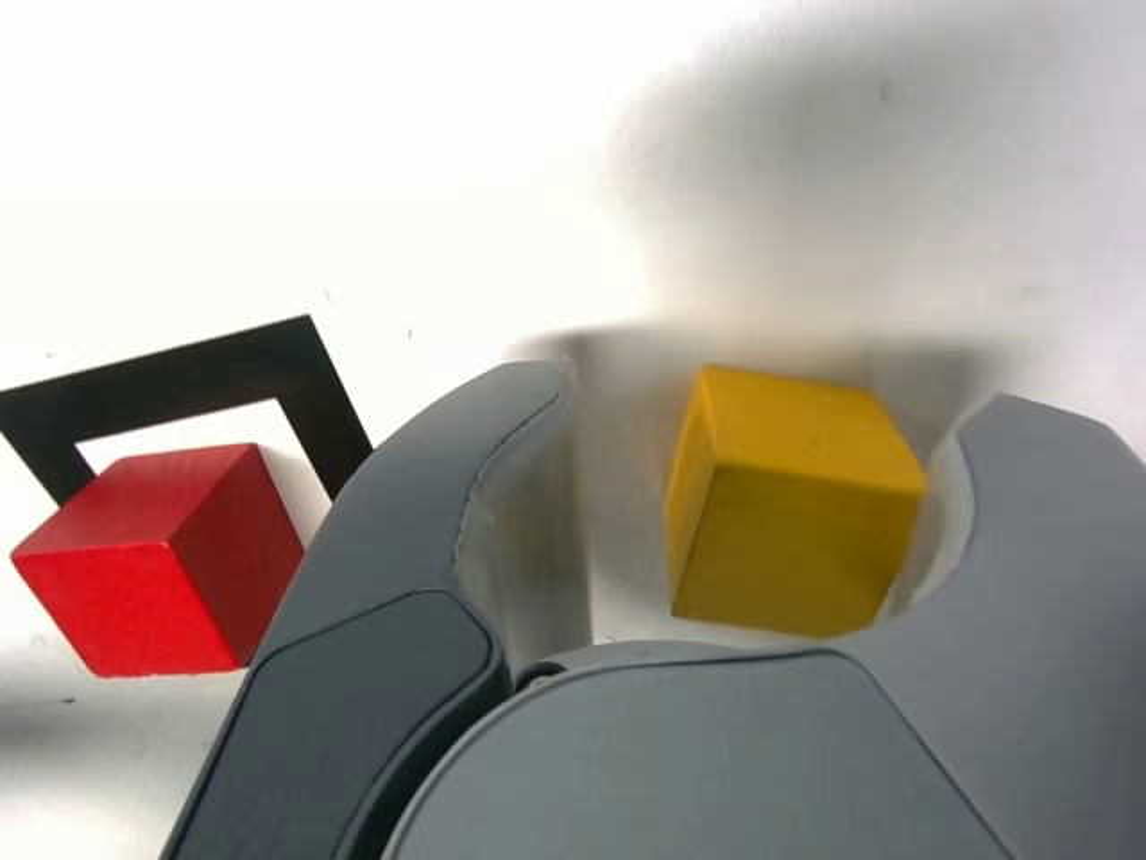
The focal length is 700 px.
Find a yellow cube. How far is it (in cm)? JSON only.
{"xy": [790, 511], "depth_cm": 12.2}
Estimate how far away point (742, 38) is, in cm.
12.5
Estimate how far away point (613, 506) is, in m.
0.179
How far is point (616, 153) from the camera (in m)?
0.136
